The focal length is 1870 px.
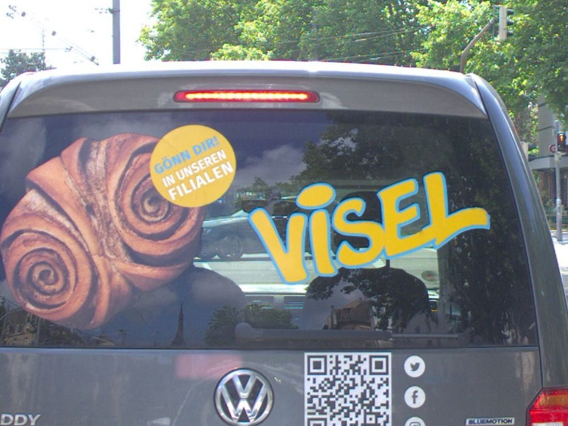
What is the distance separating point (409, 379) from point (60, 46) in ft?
174

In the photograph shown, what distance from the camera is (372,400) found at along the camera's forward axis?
421cm

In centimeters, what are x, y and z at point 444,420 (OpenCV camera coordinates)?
(36, 46, 419)

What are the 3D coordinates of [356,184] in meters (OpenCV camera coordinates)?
(0.17, -0.07, 4.28)

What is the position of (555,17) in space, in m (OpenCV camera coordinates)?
(9.97, -7.13, 68.66)

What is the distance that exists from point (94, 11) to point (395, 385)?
2127 inches

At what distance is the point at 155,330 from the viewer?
4119 mm

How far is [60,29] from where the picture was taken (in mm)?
56291

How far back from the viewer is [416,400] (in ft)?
13.8

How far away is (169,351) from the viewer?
4.22 meters

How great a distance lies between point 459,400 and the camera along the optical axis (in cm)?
421

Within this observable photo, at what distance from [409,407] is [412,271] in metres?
0.31

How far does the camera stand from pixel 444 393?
4.21 m

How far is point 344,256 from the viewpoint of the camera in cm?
417

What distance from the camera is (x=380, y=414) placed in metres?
4.18

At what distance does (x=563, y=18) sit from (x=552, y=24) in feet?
7.36
